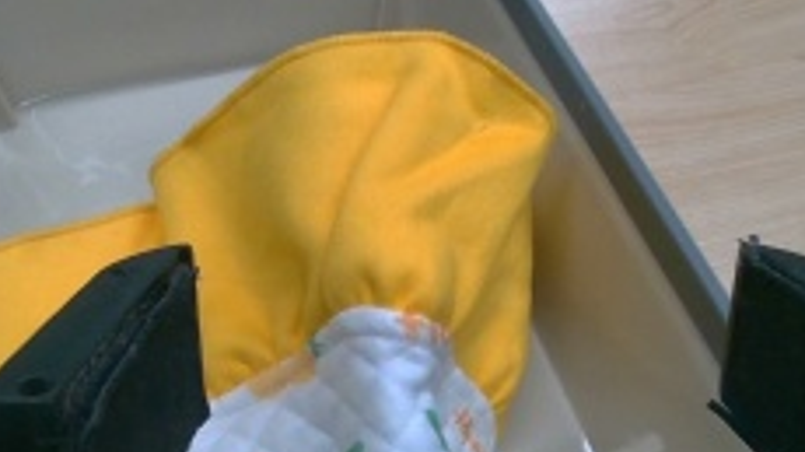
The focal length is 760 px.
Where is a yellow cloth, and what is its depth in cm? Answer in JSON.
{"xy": [341, 190], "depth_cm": 17.8}
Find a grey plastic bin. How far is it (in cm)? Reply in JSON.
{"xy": [26, 68], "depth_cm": 28.5}
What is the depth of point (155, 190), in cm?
22.3
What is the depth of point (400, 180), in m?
0.175
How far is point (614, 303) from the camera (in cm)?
21.5
